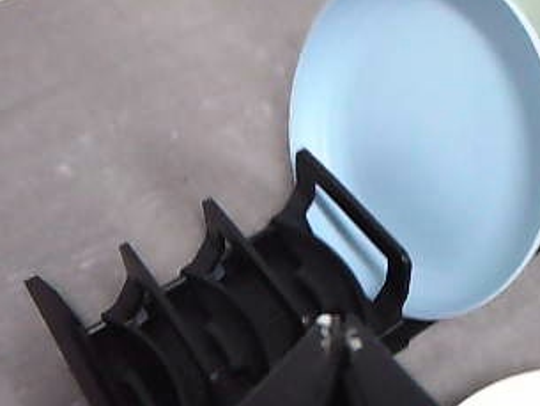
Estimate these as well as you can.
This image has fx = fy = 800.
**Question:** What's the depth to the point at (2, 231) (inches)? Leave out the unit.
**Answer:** 22.4

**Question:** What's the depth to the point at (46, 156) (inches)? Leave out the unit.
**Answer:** 24.1

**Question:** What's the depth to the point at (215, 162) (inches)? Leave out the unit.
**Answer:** 23.3

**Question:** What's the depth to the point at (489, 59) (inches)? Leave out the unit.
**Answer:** 16.5

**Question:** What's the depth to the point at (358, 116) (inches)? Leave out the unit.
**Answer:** 19.6

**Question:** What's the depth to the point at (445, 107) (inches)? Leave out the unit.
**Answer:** 17.6

